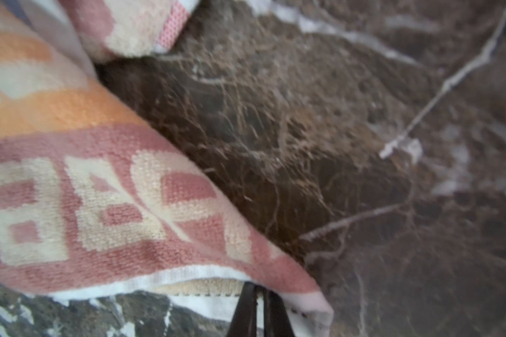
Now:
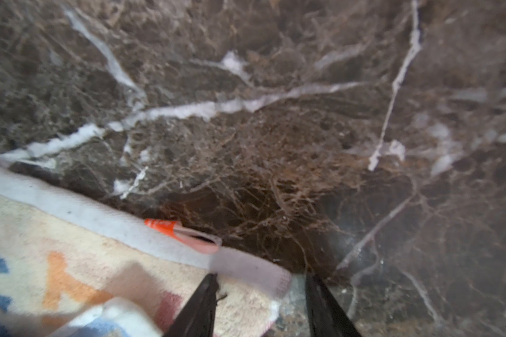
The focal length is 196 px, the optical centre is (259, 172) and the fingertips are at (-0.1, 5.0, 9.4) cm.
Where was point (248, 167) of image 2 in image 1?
[270, 88]
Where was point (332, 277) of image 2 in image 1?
[291, 244]
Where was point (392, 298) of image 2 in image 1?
[334, 293]
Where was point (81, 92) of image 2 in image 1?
out of view
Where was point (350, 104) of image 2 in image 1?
[397, 80]
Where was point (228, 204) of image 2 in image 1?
[230, 116]
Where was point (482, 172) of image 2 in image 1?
[475, 215]
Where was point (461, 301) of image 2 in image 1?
[392, 328]
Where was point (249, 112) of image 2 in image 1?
[299, 31]
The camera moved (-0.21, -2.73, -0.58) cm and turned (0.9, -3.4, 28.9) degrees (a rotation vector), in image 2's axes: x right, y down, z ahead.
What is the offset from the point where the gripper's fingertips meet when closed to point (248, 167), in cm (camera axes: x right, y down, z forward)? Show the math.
Match in image 1: (270, 88)
Lens distortion: small
With the camera's turn undone = (270, 88) rotated by (-0.9, 3.4, -28.9) degrees = (240, 94)
Parallax in y = 94 - 167 = -73 px
Pixels from centre = 94 - 172 = -78 px
Depth = (focal length × move down - pixels from centre × move ahead) / parallax = (196 × (-2.73) - (-78) × (-0.58)) / (-73) = (-535.08 - 45.24) / (-73) = -580.32 / (-73) = 7.9 cm
Right of the camera = (x - centre x) × depth / focal length = (248 - 259) × 7.9 / 196 = -0.4 cm
Down from the camera = (y - centre y) × depth / focal length = (167 - 172) × 7.9 / 196 = -0.2 cm
From the fingertips = (right, down, depth) - fingertips = (-0.4, -0.2, 7.9) - (-0.1, 5.0, 9.4) = (-0.3, -5.2, -1.5) cm
Would the fingertips close on that exact spot? no
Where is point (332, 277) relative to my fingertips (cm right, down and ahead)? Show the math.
Match in image 1: (291, 244)
Lens distortion: small
With the camera's turn undone = (291, 244) rotated by (-0.9, 3.4, -28.9) degrees = (335, 221)
Parallax in y = 221 - 277 = -56 px
Pixels from centre = 221 - 172 = 49 px
Depth = (focal length × move down - pixels from centre × move ahead) / parallax = (196 × (-2.73) - 49 × (-0.58)) / (-56) = (-535.08 - (-28.42)) / (-56) = -506.66 / (-56) = 9.0 cm
Right of the camera ≈ 3.4 cm
Down from the camera ≈ 4.5 cm
From the fingertips = (right, down, depth) - fingertips = (3.4, 4.5, 9.0) - (-0.1, 5.0, 9.4) = (3.5, -0.5, -0.4) cm
Would the fingertips close on that exact spot? maybe
